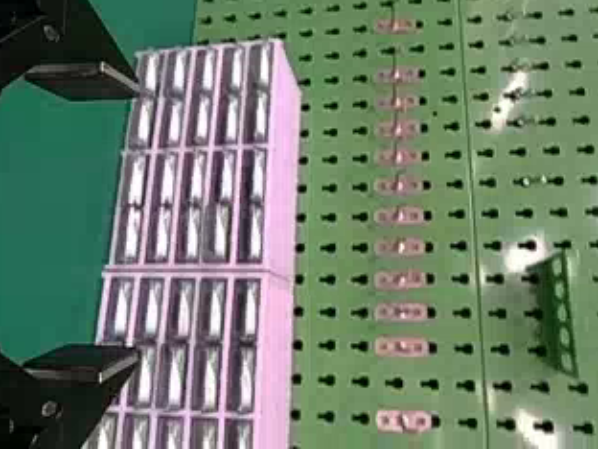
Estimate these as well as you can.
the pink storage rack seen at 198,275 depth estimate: 52cm
